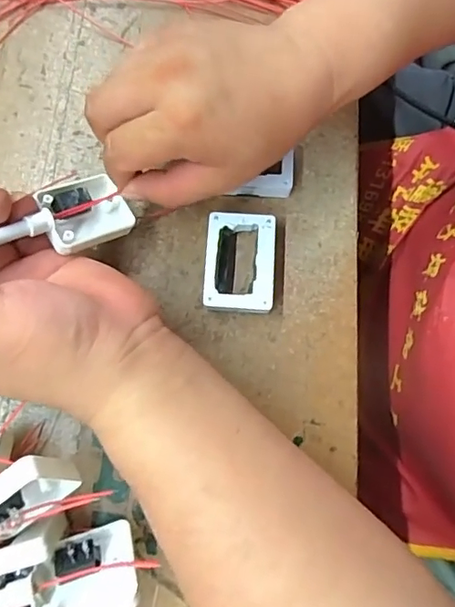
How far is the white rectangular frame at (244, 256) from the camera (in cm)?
30.1
